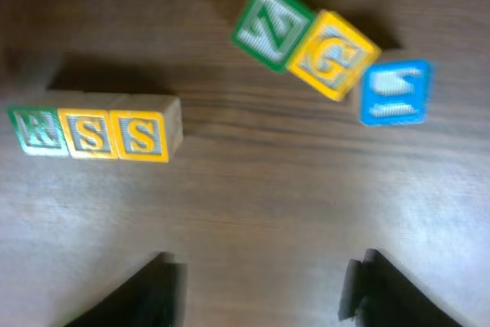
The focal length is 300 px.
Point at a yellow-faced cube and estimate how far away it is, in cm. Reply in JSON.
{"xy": [335, 54], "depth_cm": 14.0}
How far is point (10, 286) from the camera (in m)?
0.299
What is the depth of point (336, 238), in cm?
23.2
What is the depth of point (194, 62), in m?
0.177
